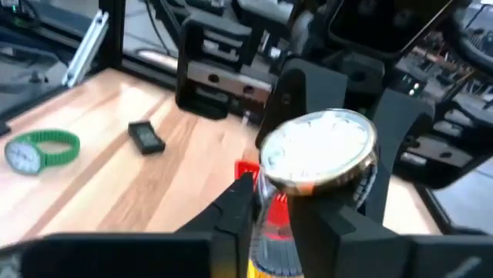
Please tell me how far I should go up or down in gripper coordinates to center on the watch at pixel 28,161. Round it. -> down: 0.06m
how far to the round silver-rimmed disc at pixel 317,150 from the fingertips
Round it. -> about 0.03m
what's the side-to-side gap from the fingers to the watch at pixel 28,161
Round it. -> left: 0.26m
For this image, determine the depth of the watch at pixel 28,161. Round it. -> about 0.28m
